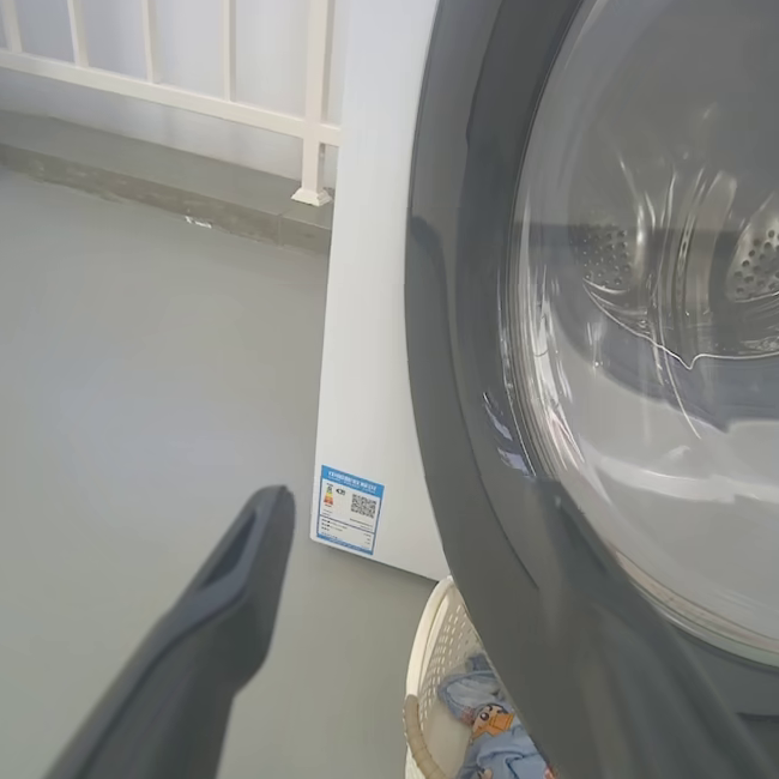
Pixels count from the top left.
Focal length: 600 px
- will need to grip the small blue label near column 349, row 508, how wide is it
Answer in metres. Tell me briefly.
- Around 0.07 m, I'd say.
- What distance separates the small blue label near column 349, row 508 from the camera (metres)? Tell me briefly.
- It's 0.61 m away.
